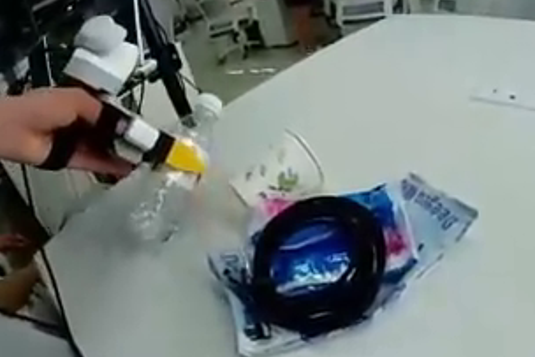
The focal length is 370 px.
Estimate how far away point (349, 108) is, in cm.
55.4
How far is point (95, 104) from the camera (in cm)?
28.4
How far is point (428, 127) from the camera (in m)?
0.46
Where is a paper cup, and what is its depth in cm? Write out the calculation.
Pixel: (289, 169)
Endpoints: (253, 205), (312, 152)
Apparent size = sqrt((312 - 253)**2 + (205 - 152)**2) = 79 px
Actual size ~ 7.8 cm
Depth = focal length * actual size / apparent size = 370 * 7.8 / 79 = 36.5 cm
